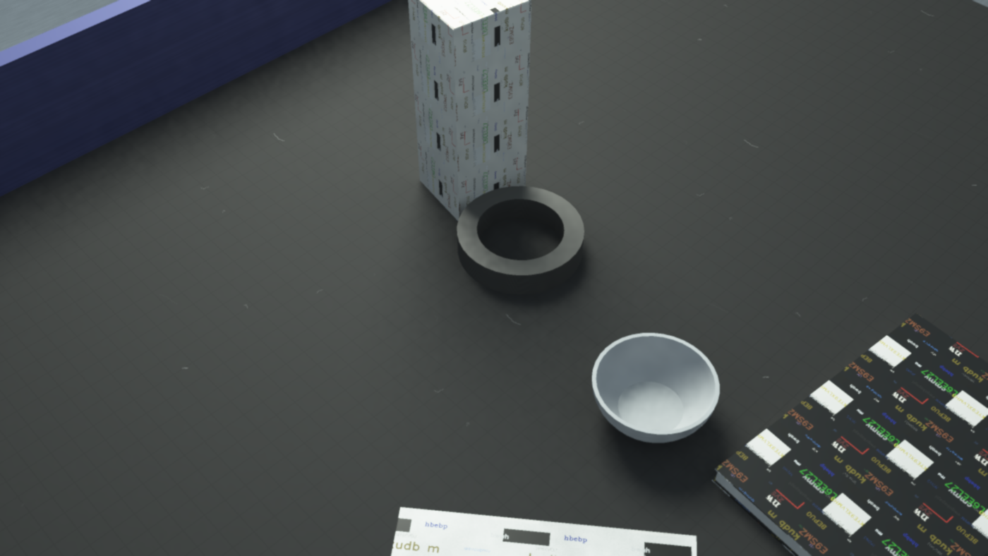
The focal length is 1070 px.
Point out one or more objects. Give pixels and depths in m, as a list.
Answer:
- bowl [655, 387]: 0.832 m

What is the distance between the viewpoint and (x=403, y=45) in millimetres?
1149

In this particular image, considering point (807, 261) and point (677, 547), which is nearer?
point (677, 547)

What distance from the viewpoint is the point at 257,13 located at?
1.082 m

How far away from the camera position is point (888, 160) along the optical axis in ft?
3.354

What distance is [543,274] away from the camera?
0.889m

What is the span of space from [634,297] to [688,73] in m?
0.326

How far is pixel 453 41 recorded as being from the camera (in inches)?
32.30

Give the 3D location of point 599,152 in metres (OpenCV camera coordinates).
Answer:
(0.102, -0.121, 1.029)

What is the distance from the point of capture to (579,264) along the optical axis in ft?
3.037

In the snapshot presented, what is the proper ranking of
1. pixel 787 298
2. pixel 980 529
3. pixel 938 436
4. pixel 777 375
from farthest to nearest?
pixel 787 298, pixel 777 375, pixel 938 436, pixel 980 529

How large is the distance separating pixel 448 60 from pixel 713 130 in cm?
33.0

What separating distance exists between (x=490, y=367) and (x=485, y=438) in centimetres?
6.8

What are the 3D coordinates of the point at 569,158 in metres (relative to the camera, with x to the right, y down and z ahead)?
(0.072, -0.115, 1.023)

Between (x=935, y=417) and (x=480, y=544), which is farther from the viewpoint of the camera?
(x=935, y=417)

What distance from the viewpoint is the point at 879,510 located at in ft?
2.442

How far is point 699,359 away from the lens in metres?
0.813

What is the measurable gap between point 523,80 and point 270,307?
285 mm
